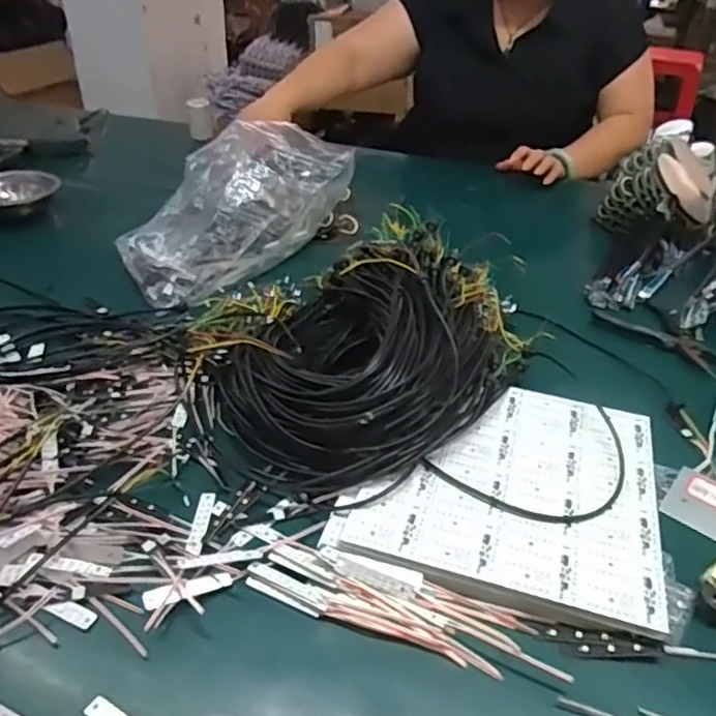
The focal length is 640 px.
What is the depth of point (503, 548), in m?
0.53
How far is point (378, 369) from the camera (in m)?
0.58
